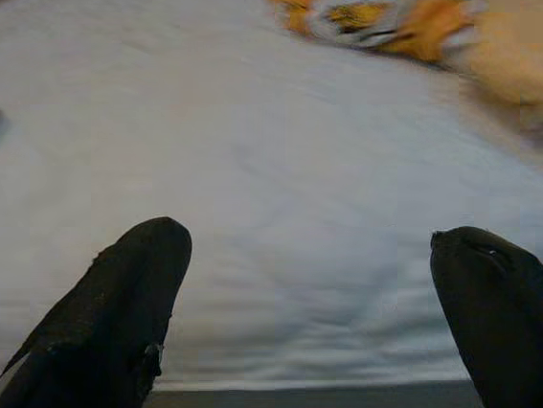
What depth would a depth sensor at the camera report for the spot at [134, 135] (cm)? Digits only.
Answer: 51.4
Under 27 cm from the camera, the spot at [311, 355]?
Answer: Nope.
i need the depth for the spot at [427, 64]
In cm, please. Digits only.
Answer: 61.7
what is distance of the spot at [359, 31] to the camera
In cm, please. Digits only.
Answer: 66.4
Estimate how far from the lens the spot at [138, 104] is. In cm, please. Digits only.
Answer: 57.8
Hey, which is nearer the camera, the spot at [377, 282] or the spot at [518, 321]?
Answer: spot at [518, 321]
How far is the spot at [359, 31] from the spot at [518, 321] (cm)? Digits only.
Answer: 68.4
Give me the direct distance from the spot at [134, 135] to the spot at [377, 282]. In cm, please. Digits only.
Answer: 35.8
